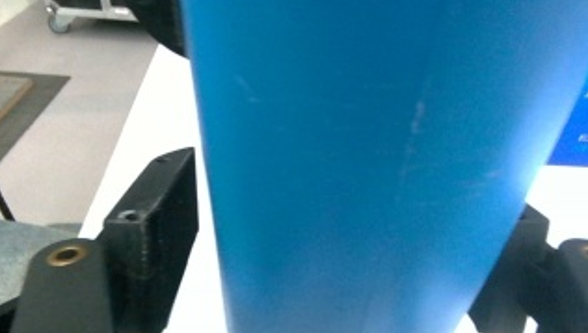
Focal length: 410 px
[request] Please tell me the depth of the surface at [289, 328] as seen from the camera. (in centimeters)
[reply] 6.2 centimeters.
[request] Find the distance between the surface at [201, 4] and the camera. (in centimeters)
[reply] 4.8 centimeters.
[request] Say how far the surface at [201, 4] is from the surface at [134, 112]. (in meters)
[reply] 0.291 meters.
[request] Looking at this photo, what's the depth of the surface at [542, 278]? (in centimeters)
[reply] 6.9 centimeters.
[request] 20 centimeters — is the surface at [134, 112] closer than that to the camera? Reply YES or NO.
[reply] NO.
